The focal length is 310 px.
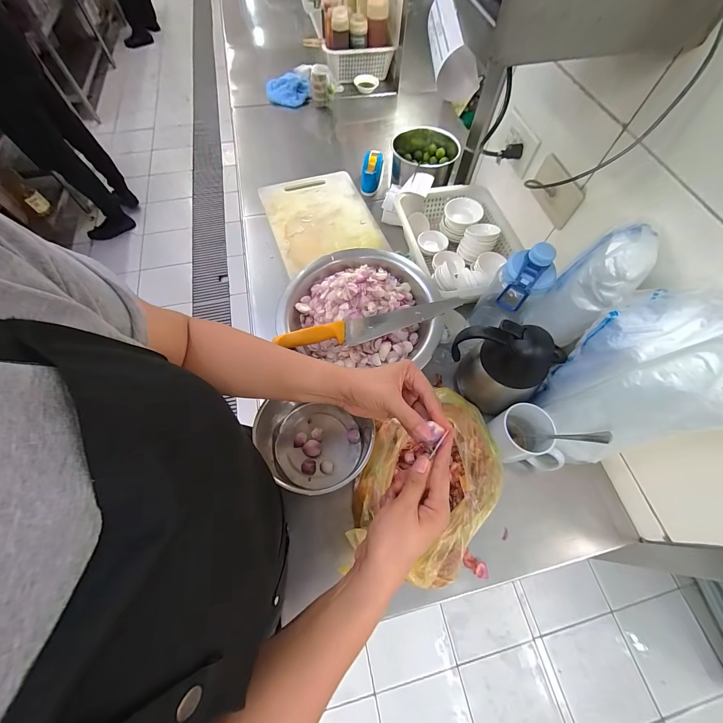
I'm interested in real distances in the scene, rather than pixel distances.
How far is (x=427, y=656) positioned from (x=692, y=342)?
132.9 cm

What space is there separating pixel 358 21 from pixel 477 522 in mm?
1477

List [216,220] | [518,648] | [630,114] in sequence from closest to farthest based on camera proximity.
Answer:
1. [630,114]
2. [518,648]
3. [216,220]

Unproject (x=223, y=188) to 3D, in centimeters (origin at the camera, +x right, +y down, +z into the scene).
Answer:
(-95.6, -120.3, 215.5)

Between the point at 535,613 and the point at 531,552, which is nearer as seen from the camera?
the point at 531,552

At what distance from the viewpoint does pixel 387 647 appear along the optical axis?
1.141m

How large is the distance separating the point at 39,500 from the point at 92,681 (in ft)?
0.282

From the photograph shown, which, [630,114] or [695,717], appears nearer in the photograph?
[630,114]

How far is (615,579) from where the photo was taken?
3.930 feet

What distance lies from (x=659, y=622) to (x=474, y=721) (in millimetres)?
749

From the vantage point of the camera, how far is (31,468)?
15.2 centimetres

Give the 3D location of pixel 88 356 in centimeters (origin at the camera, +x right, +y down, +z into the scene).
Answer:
(-17.5, -0.3, 19.9)

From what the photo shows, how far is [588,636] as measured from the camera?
1.132m

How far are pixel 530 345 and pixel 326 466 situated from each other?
0.381 meters

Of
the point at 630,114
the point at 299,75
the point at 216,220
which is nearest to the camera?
the point at 630,114

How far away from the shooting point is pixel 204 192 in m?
2.162

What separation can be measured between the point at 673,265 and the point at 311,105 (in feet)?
3.817

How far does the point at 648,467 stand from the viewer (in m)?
0.504

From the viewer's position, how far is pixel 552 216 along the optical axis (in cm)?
57.8

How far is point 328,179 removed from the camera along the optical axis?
2.924ft

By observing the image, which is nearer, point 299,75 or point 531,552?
point 531,552

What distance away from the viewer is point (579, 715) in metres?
1.034

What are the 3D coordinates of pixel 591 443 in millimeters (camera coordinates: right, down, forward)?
(333, 118, 450)
